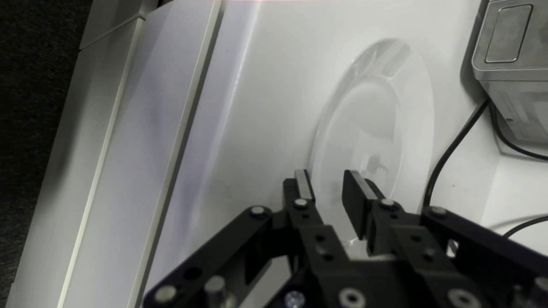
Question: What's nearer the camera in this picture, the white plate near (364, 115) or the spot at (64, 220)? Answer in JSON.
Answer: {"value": "white plate near (364, 115)"}

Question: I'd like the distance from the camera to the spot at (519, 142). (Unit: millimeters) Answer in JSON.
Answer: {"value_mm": 487}

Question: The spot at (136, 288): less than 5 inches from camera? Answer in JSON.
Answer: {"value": false}

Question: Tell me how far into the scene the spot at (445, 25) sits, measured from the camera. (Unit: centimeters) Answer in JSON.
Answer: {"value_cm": 29.3}

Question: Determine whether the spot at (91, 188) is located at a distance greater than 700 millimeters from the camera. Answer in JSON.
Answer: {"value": false}

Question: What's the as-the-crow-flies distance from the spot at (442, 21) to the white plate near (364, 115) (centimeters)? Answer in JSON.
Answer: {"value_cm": 15.0}

